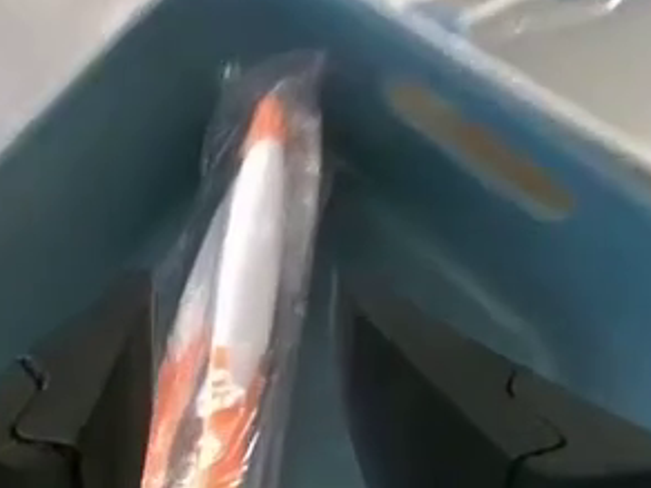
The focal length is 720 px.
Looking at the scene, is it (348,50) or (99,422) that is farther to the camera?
(348,50)

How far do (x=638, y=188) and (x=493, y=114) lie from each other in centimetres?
2.8

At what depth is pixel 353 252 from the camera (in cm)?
21.3

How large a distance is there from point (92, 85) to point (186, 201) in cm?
5.8

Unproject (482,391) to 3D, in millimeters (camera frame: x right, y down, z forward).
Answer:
(14, 14, 74)

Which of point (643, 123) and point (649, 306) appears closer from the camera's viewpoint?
point (649, 306)

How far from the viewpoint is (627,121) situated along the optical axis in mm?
221

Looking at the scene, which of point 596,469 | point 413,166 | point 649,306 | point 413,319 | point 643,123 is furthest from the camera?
point 643,123

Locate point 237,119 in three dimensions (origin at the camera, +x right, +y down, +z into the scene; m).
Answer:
(-0.022, -0.031, 0.180)

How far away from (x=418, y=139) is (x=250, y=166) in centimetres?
3.9

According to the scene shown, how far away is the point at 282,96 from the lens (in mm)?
174

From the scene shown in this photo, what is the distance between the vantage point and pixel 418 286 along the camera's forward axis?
0.209 meters

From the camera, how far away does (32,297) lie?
0.181 meters

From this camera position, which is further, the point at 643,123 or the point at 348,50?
the point at 643,123

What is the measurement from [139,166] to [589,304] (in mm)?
110

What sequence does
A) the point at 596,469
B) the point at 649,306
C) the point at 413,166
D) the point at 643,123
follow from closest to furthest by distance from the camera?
the point at 596,469
the point at 649,306
the point at 413,166
the point at 643,123

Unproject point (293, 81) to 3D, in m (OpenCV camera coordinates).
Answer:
(-0.008, -0.039, 0.172)

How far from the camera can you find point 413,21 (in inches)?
5.77

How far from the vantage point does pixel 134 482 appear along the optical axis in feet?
0.285

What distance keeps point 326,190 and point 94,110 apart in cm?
7.9

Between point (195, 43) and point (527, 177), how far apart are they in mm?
77

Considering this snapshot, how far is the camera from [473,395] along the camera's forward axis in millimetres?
73

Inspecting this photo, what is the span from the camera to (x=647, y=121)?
0.221 m
